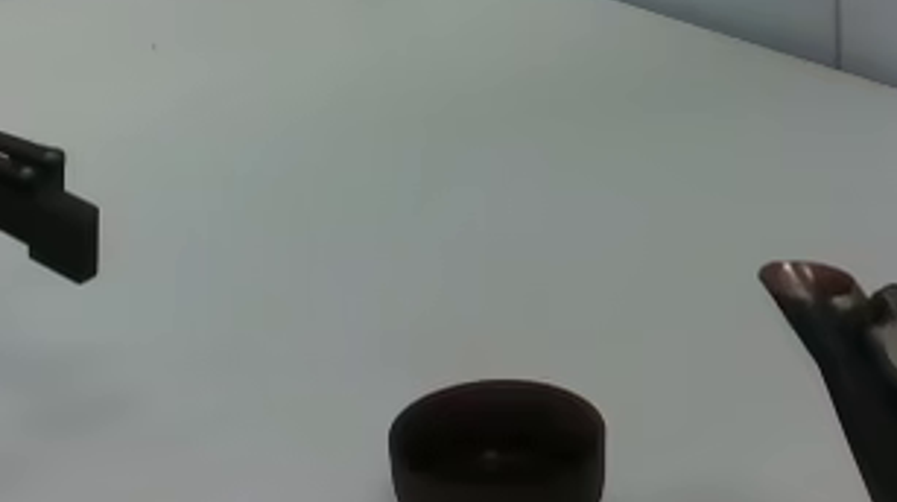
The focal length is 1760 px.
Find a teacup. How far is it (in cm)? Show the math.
Position in the image: (501, 468)
Edges: (392, 477), (603, 477)
Span in the image = 603 - 392 = 211 px
True span ≈ 4.9 cm
Depth = focal length · true span / span in the image = 1760 · 4.9 / 211 = 40.9 cm
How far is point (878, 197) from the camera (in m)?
0.623
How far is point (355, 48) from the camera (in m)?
0.836
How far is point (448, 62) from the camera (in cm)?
80.6
